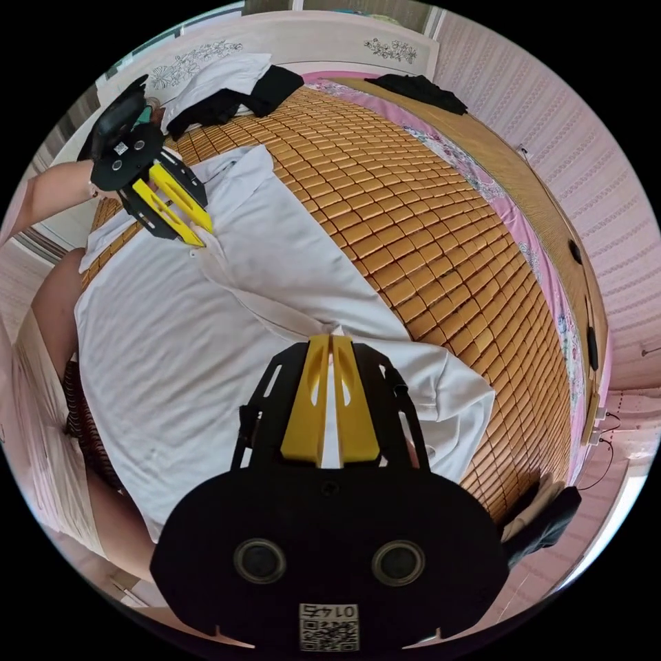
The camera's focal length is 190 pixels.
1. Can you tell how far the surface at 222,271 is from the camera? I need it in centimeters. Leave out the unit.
21.0
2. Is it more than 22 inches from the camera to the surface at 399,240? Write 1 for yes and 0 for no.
0
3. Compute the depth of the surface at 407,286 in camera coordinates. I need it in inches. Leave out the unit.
8.6
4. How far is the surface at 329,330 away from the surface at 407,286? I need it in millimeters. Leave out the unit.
109
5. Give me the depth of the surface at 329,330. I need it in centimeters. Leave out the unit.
20.2
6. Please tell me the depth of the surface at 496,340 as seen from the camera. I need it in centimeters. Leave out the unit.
22.2
